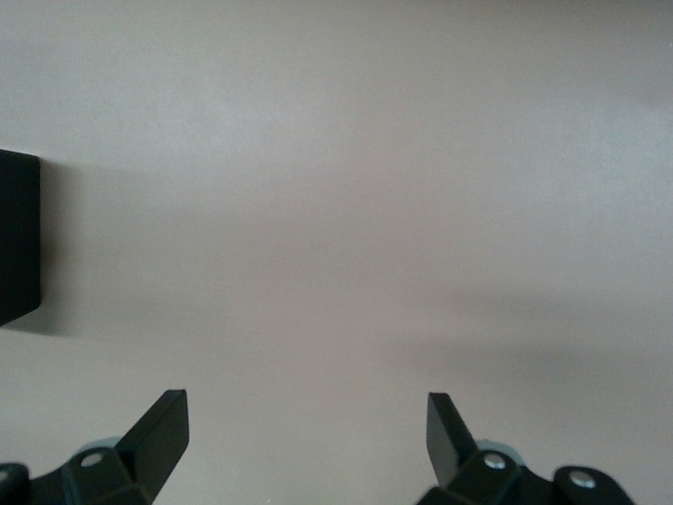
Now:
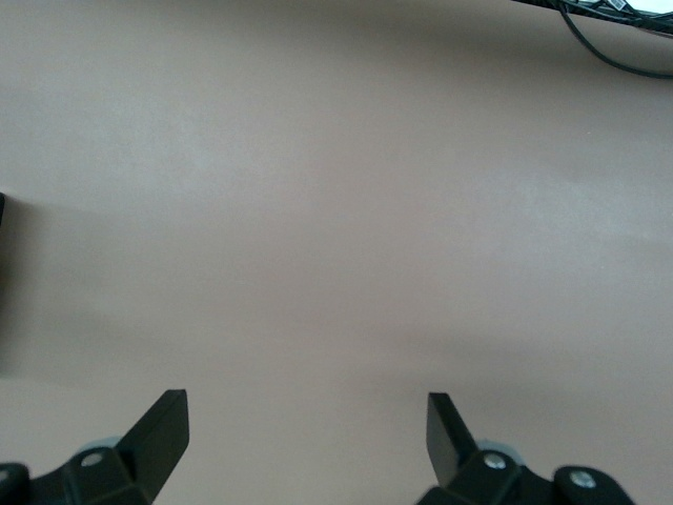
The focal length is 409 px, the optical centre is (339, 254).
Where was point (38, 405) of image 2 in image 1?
[96, 369]
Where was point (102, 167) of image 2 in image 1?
[130, 131]
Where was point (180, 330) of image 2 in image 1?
[221, 294]
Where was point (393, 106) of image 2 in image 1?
[433, 37]
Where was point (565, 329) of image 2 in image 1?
[636, 278]
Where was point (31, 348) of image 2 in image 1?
[83, 316]
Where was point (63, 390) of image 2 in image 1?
[116, 355]
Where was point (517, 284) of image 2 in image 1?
[580, 230]
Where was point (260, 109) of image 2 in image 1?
[286, 54]
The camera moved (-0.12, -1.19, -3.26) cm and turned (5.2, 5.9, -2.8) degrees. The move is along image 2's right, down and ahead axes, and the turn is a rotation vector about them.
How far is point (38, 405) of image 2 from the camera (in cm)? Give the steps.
In image 1: (96, 369)
Lens distortion: small
Without the rotation = (96, 369) rotated by (-5.2, -5.9, 2.8) degrees = (19, 406)
Parallax in x = 19 - 38 = -19 px
Pixels from centre = 19 - 339 = -320 px
Depth = (focal length * move right - pixels from centre * move ahead) / parallax = (409 * (-0.12) - (-320) * (-3.26)) / (-19) = (-49.08 - 1043.2) / (-19) = -1092.28 / (-19) = 57.5 cm
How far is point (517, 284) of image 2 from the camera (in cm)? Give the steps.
In image 1: (580, 230)
Lens distortion: small
Without the rotation = (580, 230) rotated by (-5.2, -5.9, 2.8) degrees = (526, 278)
Parallax in x = 526 - 517 = 9 px, too small to triangulate
Estimated depth ~ 58.2 cm
